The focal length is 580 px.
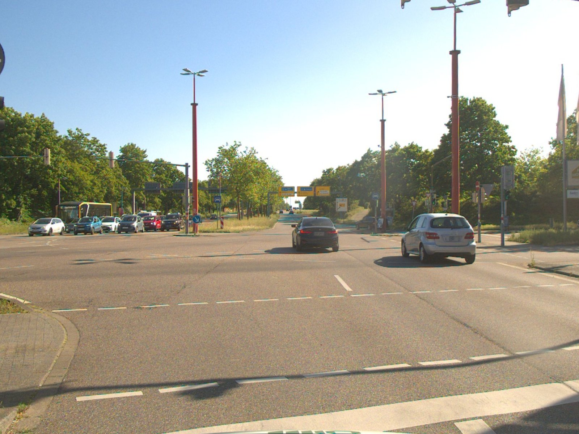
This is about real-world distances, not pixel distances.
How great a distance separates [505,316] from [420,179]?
65969mm

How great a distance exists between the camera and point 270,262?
62.7 feet

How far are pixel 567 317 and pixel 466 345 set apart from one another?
9.84ft

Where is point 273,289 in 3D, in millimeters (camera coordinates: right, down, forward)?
(-343, 1479, 12526)

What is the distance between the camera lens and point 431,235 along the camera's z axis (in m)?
18.8

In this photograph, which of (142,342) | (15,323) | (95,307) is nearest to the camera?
(142,342)

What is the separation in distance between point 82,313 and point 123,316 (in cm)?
87

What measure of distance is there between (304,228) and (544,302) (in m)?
14.0

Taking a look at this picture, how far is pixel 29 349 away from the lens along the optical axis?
6.86m

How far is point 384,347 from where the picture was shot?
702 cm

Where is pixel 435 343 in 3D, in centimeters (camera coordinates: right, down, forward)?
(182, 150, 730)

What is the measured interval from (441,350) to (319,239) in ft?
56.5

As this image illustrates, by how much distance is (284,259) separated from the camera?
20307mm

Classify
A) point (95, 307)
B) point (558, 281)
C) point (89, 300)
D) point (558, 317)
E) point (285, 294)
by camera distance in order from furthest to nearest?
point (558, 281) > point (285, 294) > point (89, 300) > point (95, 307) > point (558, 317)

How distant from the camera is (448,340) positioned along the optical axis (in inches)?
297

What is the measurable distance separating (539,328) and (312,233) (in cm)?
1599

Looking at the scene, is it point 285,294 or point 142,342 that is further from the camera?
point 285,294

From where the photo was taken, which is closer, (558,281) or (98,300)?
(98,300)

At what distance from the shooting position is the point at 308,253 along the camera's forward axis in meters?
23.6

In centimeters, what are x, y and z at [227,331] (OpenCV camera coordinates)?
(-85, 151, 808)

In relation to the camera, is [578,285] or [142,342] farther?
[578,285]

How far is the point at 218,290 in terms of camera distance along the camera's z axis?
1211 cm

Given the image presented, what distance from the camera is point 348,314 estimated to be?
9476 millimetres
